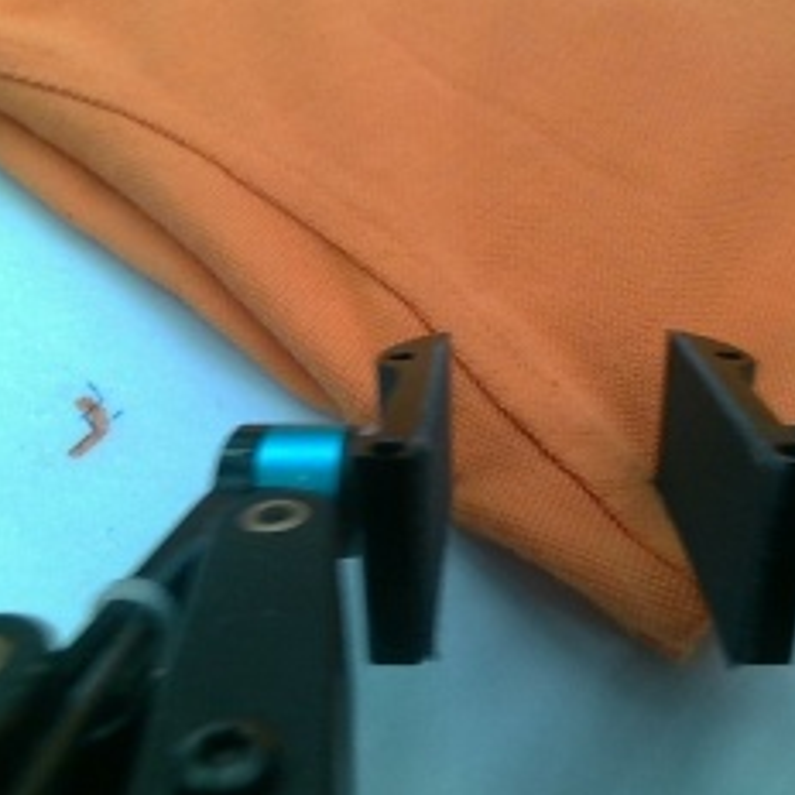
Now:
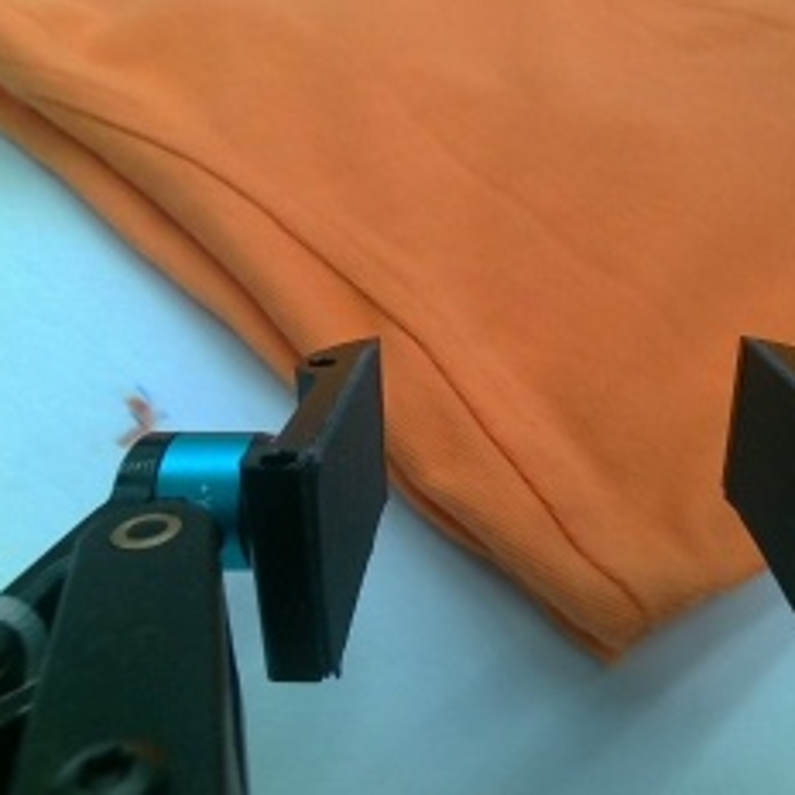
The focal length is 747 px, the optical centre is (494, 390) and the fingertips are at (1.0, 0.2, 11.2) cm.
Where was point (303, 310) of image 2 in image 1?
[264, 273]
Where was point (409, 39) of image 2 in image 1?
out of view
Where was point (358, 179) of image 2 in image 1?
[318, 109]
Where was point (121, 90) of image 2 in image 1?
[32, 40]
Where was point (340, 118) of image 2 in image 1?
[292, 41]
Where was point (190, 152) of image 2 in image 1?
[116, 101]
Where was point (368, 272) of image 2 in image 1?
[337, 219]
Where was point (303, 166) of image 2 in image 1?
[251, 102]
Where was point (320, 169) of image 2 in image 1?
[272, 102]
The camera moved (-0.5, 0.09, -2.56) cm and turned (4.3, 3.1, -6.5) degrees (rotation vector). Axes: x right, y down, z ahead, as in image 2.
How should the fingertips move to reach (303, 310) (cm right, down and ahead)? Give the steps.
In image 1: (264, 273)
Lens distortion: small
Without the rotation = (264, 273) rotated by (-4.3, -3.1, 6.5) degrees = (233, 301)
Disparity in x = 233 - 303 = -70 px
Pixels from centre = 233 - 494 = -261 px
Depth = (focal length * move right - pixels from centre * move ahead) / disparity = (747 * (-0.5) - (-261) * (-2.56)) / (-70) = (-373.5 - 668.16) / (-70) = -1041.66 / (-70) = 14.9 cm
Right of the camera = (x - centre x) * depth / focal length = (303 - 494) * 14.9 / 747 = -3.8 cm
Down from the camera = (y - centre y) * depth / focal length = (310 - 390) * 14.9 / 747 = -1.6 cm
From the fingertips = (right, down, depth) - fingertips = (-3.8, -1.6, 14.9) - (1.0, 0.2, 11.2) = (-4.8, -1.8, 3.7) cm
Would closing now pinch that exact spot? no
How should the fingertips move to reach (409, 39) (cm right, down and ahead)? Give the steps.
In image 1: out of view, so can't triangulate
Estimated depth: about 21.7 cm
Right of the camera = (x - centre x) * depth / focal length = (409 - 494) * 21.7 / 747 = -2.5 cm
Down from the camera = (y - centre y) * depth / focal length = (39 - 390) * 21.7 / 747 = -10.2 cm
From the fingertips = (right, down, depth) - fingertips = (-2.5, -10.2, 21.7) - (1.0, 0.2, 11.2) = (-3.5, -10.4, 10.5) cm
Would closing now pinch that exact spot? no
